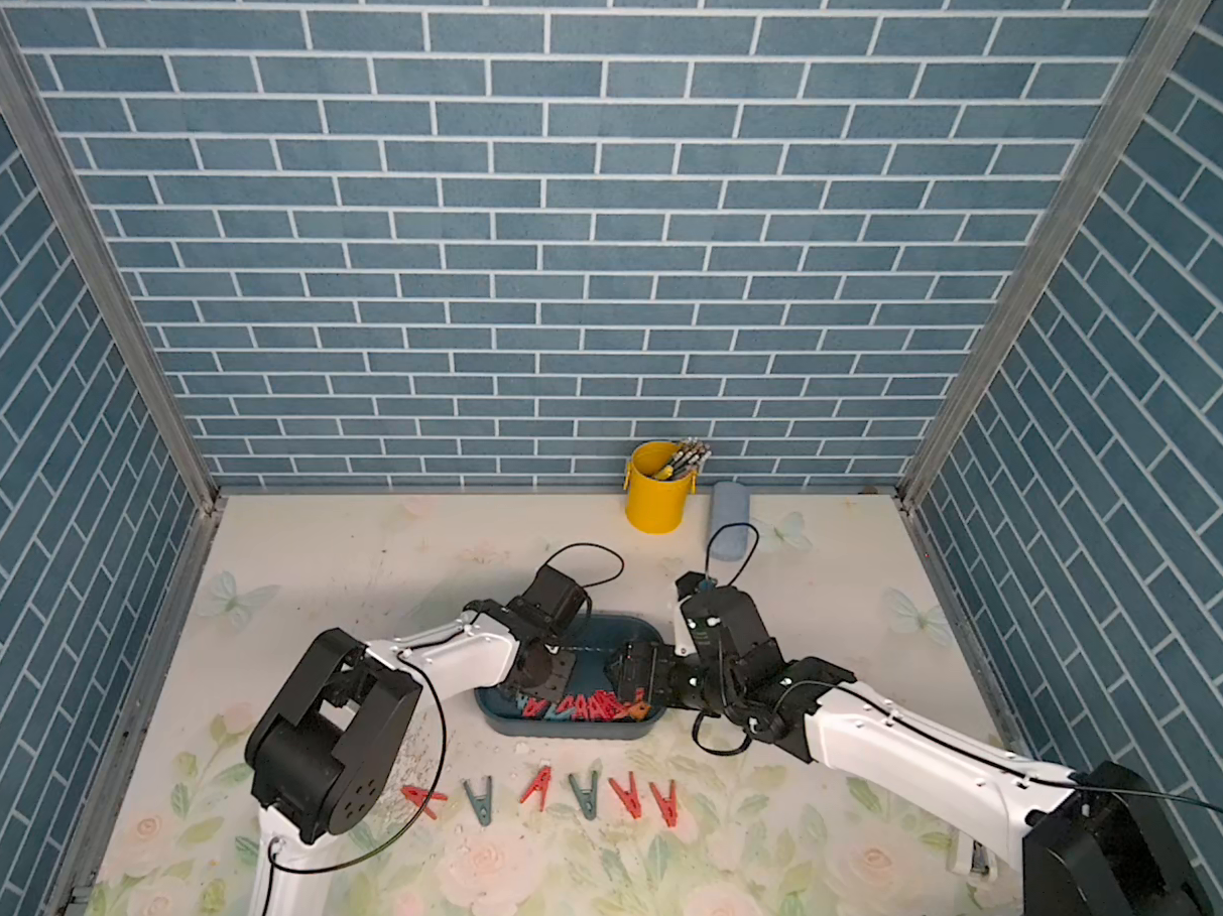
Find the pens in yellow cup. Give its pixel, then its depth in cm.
(686, 462), 105.4 cm
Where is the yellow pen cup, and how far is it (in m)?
(656, 502), 1.148 m
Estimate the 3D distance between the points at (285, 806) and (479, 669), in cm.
19.8
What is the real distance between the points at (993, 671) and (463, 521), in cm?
82.1
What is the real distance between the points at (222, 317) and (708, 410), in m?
0.718
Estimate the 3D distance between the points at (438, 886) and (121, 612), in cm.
58.1
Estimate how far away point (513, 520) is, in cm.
120.0
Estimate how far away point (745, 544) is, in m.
1.135
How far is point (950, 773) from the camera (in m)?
0.508
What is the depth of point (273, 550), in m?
1.157
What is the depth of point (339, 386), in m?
1.111
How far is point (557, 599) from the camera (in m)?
0.803
